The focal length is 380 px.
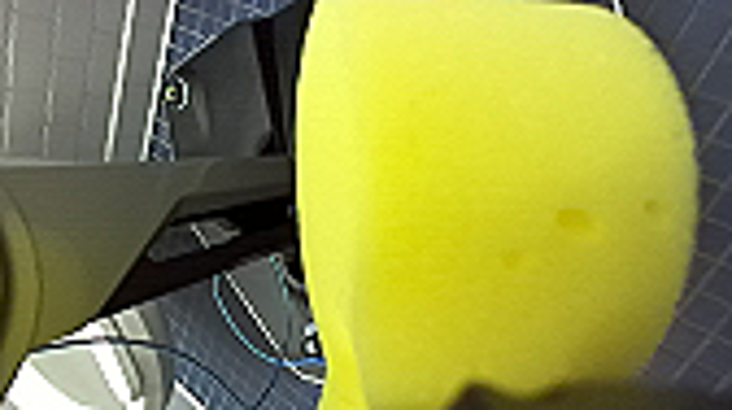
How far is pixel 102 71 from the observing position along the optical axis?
3.494ft

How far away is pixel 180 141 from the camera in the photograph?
652 mm

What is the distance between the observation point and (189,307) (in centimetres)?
111.4

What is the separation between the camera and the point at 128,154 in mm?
1157

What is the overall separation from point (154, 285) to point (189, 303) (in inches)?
39.67

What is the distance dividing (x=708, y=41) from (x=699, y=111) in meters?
0.093

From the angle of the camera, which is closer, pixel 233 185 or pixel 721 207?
pixel 233 185

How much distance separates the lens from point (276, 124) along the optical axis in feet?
1.848

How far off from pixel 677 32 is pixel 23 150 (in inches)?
55.30

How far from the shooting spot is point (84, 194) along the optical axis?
17.7 centimetres

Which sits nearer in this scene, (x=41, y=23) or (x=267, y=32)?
(x=267, y=32)

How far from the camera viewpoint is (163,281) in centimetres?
21.1

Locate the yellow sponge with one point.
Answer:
[490,207]

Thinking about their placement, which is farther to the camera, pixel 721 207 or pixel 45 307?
pixel 721 207

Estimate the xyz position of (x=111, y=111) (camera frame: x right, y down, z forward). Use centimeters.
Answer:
(-73.2, -29.1, 113.3)

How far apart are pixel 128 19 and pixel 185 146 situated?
2.241ft

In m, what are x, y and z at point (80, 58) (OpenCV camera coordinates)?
(-0.732, -0.398, 1.006)

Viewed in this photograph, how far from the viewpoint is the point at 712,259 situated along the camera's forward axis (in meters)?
0.554
